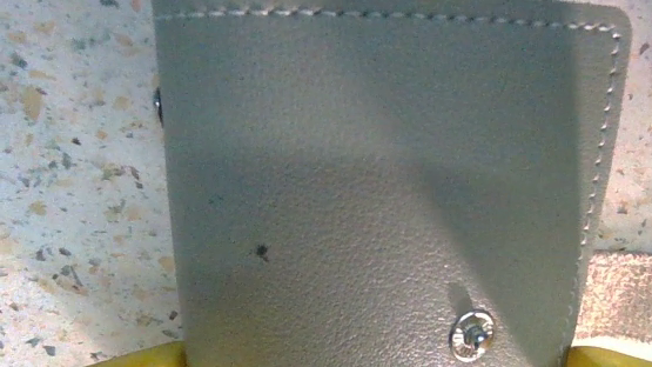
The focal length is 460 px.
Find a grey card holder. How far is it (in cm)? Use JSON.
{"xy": [376, 213], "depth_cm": 6.9}
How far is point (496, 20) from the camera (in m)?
0.07
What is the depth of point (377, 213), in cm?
6.9
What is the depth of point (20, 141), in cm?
8.3
